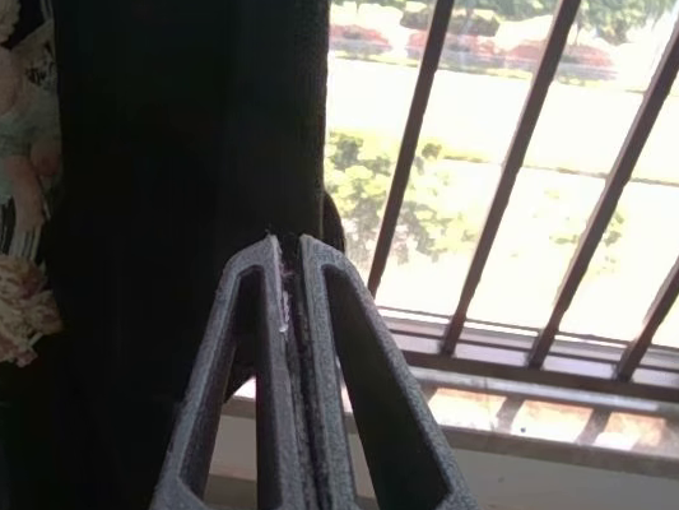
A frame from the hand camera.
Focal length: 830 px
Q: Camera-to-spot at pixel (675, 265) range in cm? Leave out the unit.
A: 112.1
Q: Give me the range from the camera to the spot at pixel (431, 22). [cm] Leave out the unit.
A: 92.3
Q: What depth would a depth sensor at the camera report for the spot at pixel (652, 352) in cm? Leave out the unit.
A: 127.2
